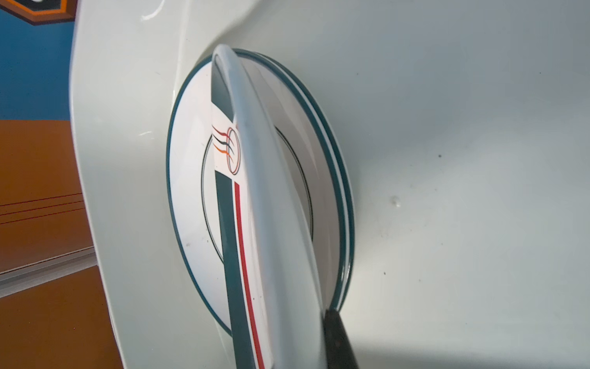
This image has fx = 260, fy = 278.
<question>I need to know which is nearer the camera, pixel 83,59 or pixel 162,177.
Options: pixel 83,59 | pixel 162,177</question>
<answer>pixel 83,59</answer>
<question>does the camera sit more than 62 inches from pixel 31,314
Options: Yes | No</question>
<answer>No</answer>
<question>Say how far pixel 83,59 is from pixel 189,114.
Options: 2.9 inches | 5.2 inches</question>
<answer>2.9 inches</answer>
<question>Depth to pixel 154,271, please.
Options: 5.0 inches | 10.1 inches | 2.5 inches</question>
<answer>10.1 inches</answer>
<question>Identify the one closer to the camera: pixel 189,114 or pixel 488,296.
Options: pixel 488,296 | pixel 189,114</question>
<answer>pixel 488,296</answer>
